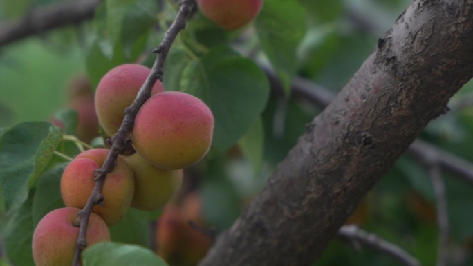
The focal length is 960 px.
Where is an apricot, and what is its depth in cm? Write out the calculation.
Pixel: (173, 130)
Opposite edges: (133, 146), (211, 113)
Span in the image = √((211 − 133)² + (146 − 113)²) = 85 px
True span ≈ 4.4 cm
Depth = focal length × true span ÷ span in the image = 960 × 4.4 ÷ 85 = 49.7 cm
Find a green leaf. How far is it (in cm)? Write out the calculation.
Pixel: (227, 92)
Opposite edges: (211, 50), (242, 135)
Span in the image = √((242 − 211)² + (135 − 50)²) = 90 px
True span ≈ 5.7 cm
Depth = focal length × true span ÷ span in the image = 960 × 5.7 ÷ 90 = 60.8 cm
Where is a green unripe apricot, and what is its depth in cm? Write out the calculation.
Pixel: (152, 184)
Opposite edges: (128, 156), (167, 202)
Span in the image = √((167 − 128)² + (202 − 156)²) = 60 px
True span ≈ 3.3 cm
Depth = focal length × true span ÷ span in the image = 960 × 3.3 ÷ 60 = 52.8 cm
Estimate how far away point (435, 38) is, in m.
0.494
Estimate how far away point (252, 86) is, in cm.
61.7
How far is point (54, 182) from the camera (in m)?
0.545
